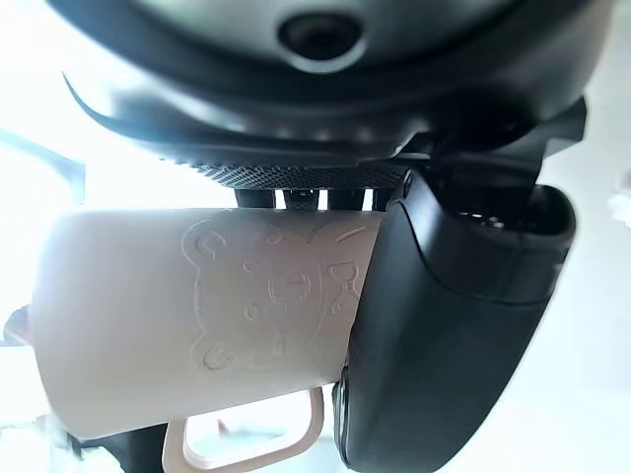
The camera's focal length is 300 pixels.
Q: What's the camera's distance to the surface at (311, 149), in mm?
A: 64 millimetres, roughly.
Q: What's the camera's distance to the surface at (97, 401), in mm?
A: 83 millimetres, roughly.
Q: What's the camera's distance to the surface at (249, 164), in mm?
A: 72 millimetres, roughly.
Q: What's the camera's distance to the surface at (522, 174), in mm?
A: 62 millimetres, roughly.
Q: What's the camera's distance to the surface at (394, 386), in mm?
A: 84 millimetres, roughly.
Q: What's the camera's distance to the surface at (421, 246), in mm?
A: 67 millimetres, roughly.
